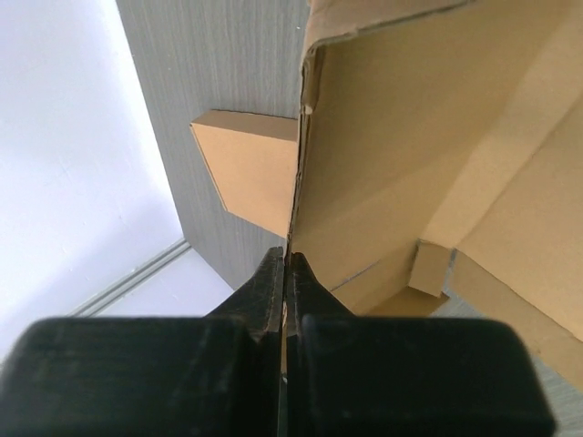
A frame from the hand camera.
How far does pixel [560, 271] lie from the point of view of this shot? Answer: Somewhere near 19.6 cm.
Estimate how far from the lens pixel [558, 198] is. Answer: Approximately 18.5 cm.
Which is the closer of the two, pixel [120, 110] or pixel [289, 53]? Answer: Pixel [289, 53].
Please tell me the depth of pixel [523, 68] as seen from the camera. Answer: 16.1 cm, roughly.
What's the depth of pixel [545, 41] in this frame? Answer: About 15.4 cm from the camera.
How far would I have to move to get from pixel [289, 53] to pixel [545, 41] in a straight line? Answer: About 18.5 cm.
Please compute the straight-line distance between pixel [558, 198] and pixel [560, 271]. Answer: Estimated: 4.3 cm.
